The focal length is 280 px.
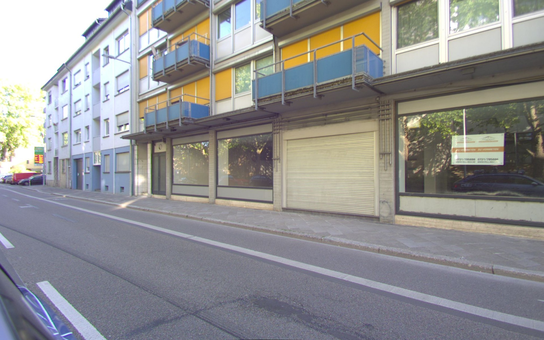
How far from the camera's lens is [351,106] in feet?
28.5

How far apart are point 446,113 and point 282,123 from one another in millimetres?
5129

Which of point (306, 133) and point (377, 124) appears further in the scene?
point (306, 133)

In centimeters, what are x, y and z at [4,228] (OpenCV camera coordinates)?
(-769, 170, 827)

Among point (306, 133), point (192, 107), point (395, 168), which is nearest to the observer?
point (395, 168)

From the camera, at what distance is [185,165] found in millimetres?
16474

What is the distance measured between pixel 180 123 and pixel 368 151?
8.00 meters

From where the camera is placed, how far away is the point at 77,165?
28879mm

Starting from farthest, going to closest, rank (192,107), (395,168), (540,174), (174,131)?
(540,174) → (174,131) → (192,107) → (395,168)

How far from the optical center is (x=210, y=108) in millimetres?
13202

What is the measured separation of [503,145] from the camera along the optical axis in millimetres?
6332

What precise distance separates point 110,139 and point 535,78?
2360 cm

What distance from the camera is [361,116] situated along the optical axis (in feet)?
27.3

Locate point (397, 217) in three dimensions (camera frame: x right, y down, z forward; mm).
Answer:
(3568, 1280, 7752)

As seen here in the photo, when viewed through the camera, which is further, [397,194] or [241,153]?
[241,153]

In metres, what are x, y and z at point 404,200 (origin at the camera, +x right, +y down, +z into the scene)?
(3.71, 0.84, 7.69)

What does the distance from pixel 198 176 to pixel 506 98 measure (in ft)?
47.8

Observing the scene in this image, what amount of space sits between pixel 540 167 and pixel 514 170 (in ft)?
3.69

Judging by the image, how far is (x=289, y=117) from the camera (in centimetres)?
1029

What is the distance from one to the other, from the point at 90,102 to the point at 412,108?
86.9 feet

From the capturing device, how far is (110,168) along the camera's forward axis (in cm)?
2159

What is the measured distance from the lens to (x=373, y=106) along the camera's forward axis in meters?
8.23

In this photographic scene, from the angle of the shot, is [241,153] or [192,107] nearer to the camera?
[192,107]
